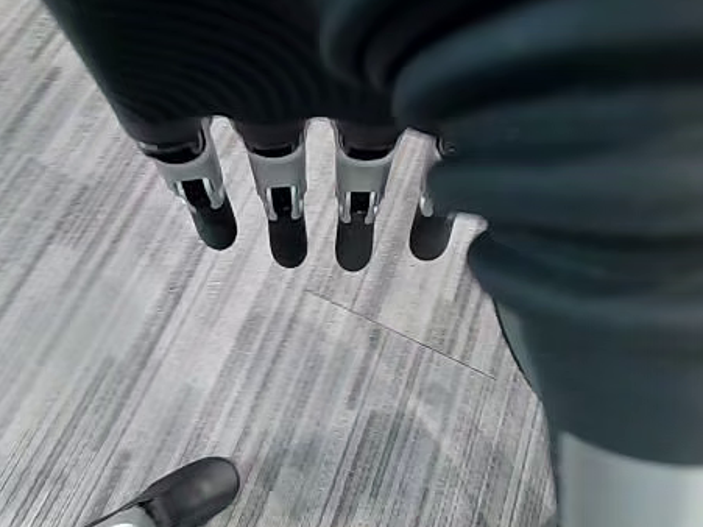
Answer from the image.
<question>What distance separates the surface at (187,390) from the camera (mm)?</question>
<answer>It's 513 millimeters away.</answer>
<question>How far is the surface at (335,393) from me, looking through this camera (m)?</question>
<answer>0.548 meters.</answer>
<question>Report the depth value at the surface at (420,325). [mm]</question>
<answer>Estimated at 606 millimeters.</answer>
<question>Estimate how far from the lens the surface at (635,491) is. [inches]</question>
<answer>2.9 inches or so.</answer>
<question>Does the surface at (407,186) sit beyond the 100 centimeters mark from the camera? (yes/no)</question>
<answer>No.</answer>
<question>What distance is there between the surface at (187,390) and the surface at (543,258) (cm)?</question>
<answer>approx 51.7 centimeters</answer>
